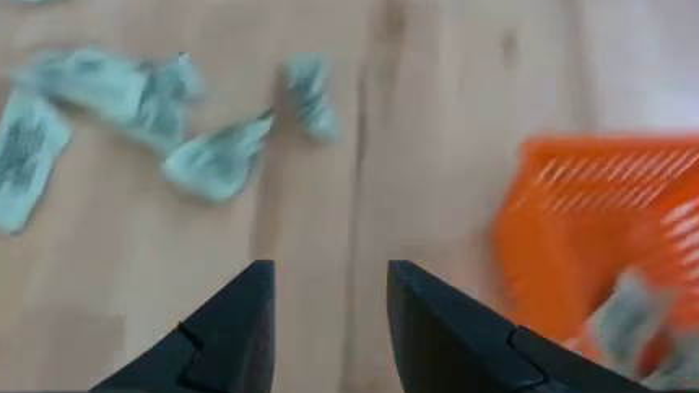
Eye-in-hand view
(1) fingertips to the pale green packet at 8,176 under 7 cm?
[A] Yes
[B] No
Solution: B
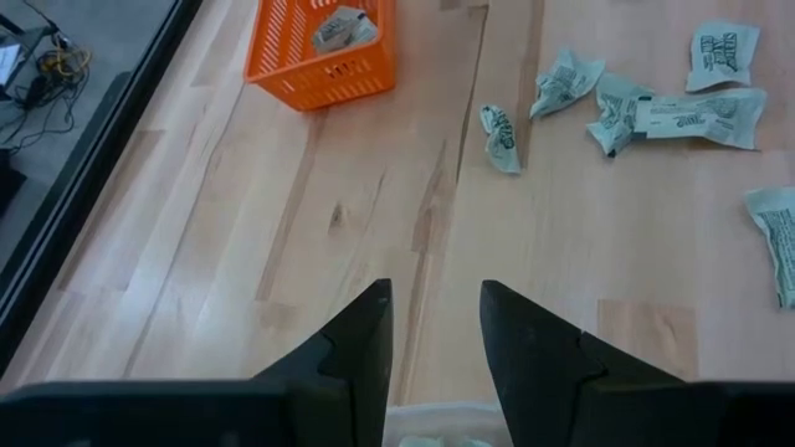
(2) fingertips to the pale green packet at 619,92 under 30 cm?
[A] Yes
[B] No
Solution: A
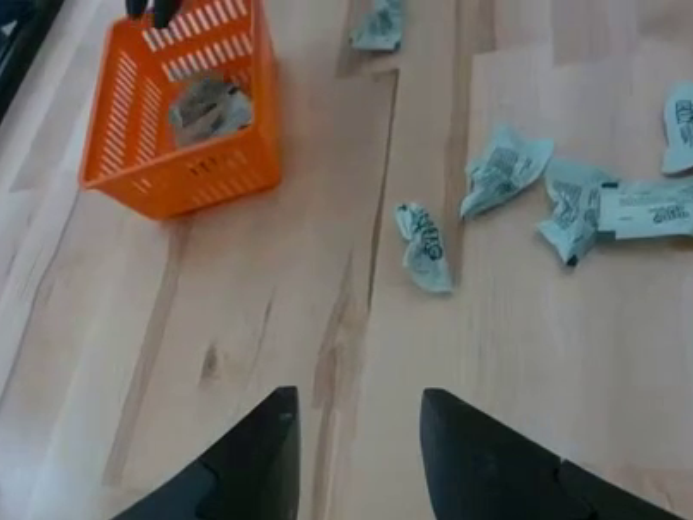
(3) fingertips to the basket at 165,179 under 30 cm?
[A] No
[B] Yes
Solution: B
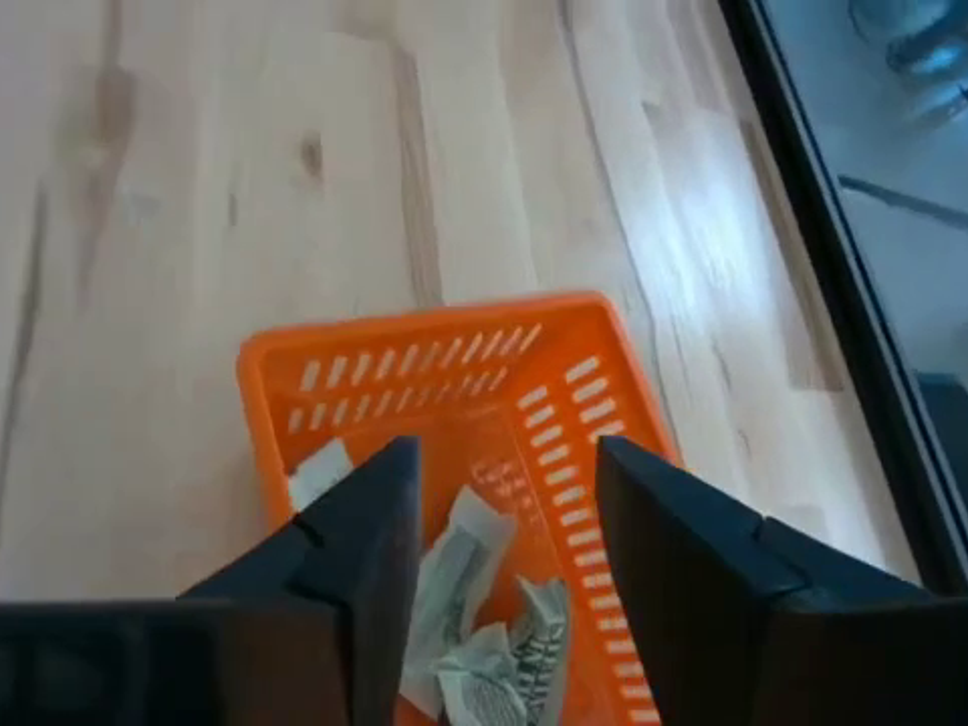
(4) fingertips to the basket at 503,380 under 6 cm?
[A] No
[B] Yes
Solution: A
